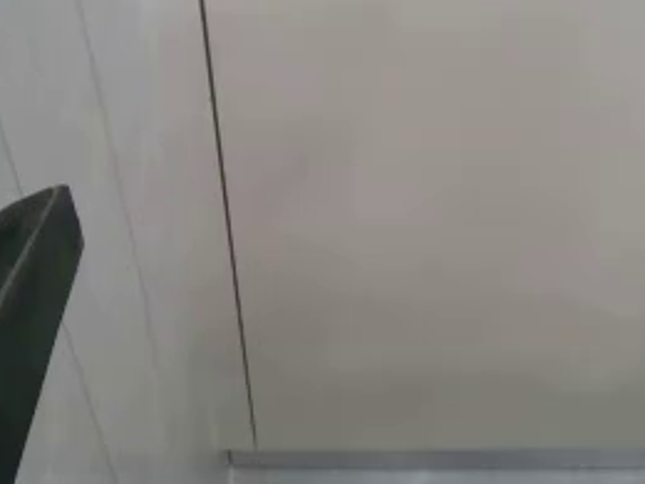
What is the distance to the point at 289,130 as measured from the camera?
50.1 cm

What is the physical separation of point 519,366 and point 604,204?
176mm

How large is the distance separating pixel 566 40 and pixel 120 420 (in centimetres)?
33.0

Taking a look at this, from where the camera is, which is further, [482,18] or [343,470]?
[343,470]

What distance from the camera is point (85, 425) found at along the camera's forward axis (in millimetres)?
389

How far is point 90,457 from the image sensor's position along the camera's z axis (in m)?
0.397

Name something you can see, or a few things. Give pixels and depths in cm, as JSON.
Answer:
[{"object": "cabinet", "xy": [522, 112], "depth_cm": 49.5}]

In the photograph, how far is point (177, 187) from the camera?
1.826 feet

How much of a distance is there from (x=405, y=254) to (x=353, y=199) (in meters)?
0.064

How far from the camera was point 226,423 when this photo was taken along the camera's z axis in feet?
2.393

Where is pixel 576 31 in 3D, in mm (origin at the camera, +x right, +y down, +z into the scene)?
(143, -119, 457)

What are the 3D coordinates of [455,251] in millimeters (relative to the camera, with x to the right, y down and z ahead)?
(94, 7, 577)

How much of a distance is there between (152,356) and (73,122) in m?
0.193

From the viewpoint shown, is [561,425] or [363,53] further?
[561,425]

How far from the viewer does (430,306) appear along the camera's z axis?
618 mm

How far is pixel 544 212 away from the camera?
55.2 centimetres

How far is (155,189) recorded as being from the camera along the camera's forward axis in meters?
0.511

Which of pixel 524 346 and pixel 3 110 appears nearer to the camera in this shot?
pixel 3 110
